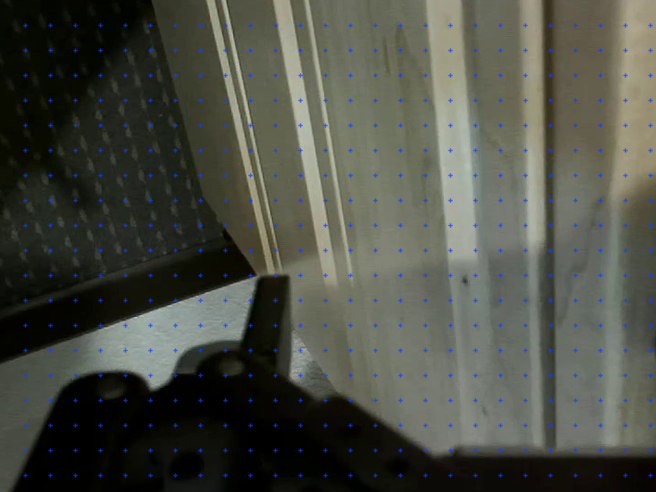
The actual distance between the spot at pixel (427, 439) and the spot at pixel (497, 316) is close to 116 millimetres.
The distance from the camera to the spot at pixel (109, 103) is 753 millimetres.
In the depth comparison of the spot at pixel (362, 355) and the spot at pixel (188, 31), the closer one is the spot at pixel (362, 355).
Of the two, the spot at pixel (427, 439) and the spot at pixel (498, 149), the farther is the spot at pixel (427, 439).
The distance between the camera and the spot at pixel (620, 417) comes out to 177 millimetres.
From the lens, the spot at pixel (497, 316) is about 216 millimetres away.
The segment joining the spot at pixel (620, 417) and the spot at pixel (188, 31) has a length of 449 millimetres.
